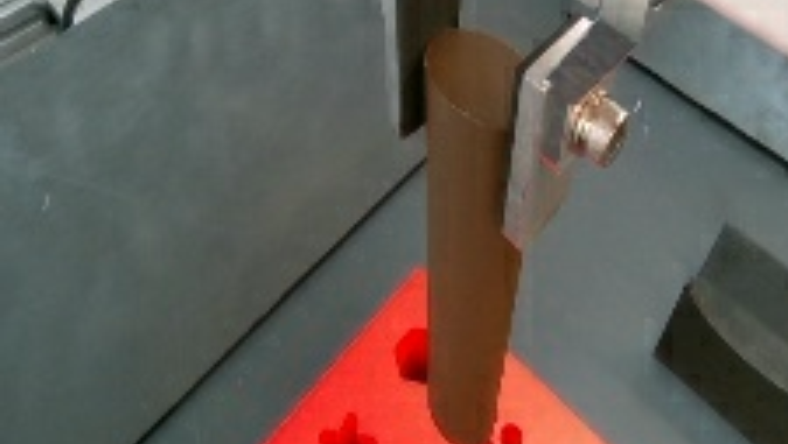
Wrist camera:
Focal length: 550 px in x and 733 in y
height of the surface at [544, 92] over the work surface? 12.2 in
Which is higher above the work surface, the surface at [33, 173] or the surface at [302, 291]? the surface at [33, 173]
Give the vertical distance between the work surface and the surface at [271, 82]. 3.8 in
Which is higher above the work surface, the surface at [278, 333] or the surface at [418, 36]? the surface at [418, 36]
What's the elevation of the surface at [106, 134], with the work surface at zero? 4.8 in
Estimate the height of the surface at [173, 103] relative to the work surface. 4.6 in
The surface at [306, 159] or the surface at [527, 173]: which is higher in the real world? the surface at [527, 173]
